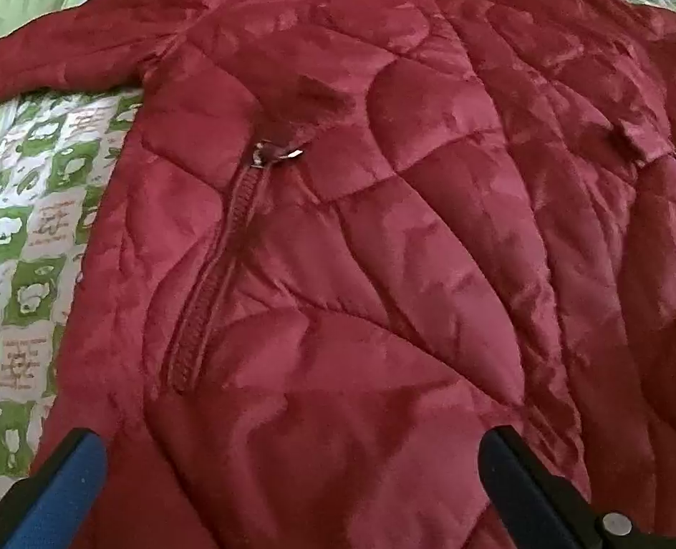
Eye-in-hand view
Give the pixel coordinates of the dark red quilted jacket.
(385, 234)

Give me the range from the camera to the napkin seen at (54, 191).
Napkin not found

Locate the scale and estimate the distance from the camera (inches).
Not in the image

